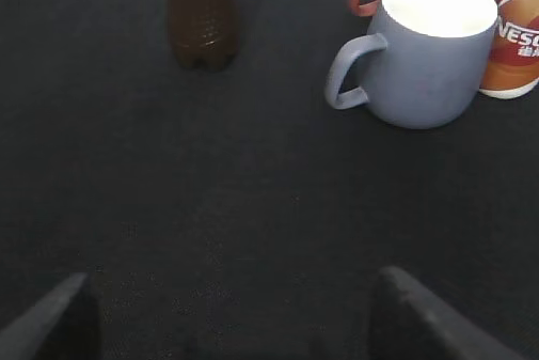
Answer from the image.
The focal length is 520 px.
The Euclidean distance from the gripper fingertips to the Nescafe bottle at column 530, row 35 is 32.9 centimetres.
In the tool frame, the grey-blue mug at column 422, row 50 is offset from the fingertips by 11.8 centimetres to the right, 2.4 centimetres up and 23.0 centimetres forward.
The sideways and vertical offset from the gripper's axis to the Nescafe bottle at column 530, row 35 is 20.0 centimetres to the right and 2.8 centimetres up.
